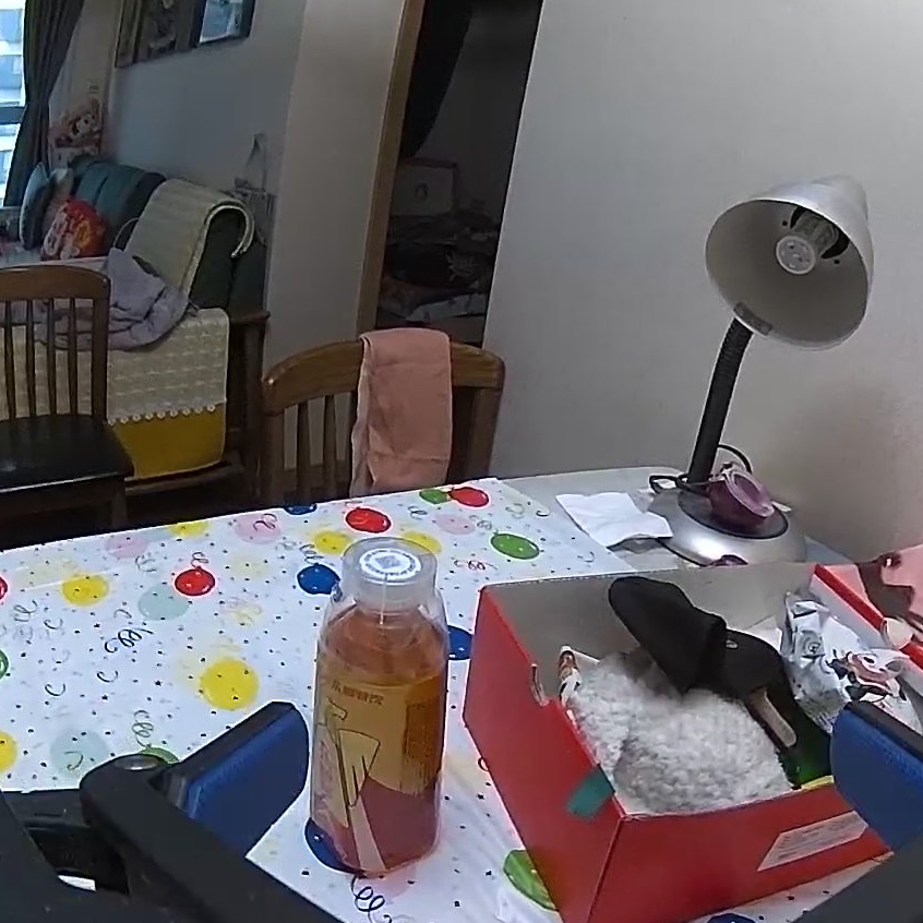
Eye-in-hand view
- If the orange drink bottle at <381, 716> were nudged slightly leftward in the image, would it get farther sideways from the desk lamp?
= yes
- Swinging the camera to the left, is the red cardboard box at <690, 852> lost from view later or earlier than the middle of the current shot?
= earlier
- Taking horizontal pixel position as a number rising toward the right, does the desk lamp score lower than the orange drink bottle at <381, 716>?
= no
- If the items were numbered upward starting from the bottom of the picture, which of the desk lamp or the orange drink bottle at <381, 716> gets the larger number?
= the desk lamp
